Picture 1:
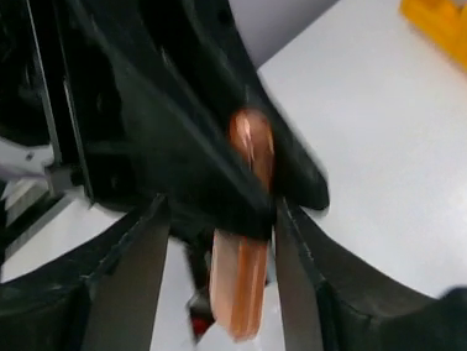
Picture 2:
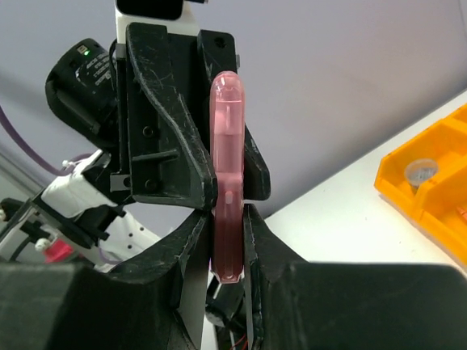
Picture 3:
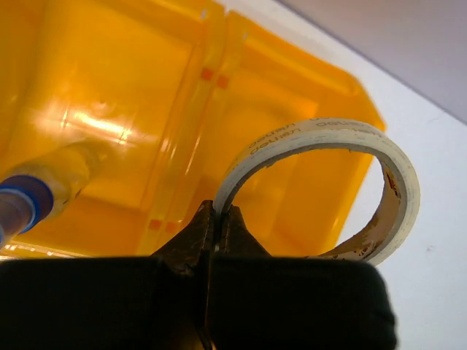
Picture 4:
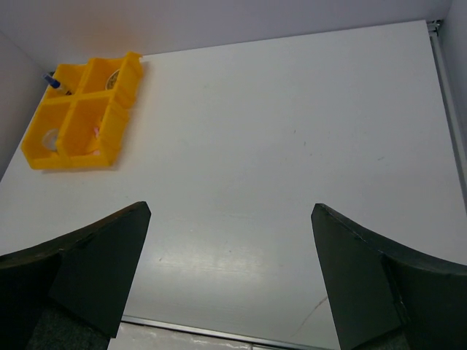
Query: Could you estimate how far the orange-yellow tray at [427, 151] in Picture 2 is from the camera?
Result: 624 millimeters from the camera.
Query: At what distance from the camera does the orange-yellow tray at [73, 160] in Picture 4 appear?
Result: About 695 millimeters.
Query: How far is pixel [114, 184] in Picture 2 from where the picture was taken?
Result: Maybe 188 millimeters.
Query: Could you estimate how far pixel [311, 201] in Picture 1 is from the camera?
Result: Its depth is about 142 millimeters.
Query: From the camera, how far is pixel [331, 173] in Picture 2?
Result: Its depth is about 839 millimeters.
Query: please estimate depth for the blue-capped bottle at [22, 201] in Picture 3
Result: 116 millimeters.
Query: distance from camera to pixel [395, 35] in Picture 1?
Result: Roughly 648 millimeters from the viewpoint.
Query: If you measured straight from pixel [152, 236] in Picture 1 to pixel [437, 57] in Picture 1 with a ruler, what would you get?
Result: roughly 565 millimeters
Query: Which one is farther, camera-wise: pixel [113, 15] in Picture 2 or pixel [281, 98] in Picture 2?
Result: Looks like pixel [281, 98] in Picture 2.
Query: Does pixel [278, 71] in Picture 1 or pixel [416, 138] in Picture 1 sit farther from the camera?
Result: Pixel [278, 71] in Picture 1 is the more distant one.
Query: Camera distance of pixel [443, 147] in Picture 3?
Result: 312 millimeters or so.
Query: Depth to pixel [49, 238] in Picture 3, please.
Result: The camera is 179 millimeters from pixel [49, 238] in Picture 3.
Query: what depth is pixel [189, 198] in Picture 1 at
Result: Pixel [189, 198] in Picture 1 sits about 156 millimeters away.
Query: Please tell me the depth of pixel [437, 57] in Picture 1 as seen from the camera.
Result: I'd estimate 590 millimeters.
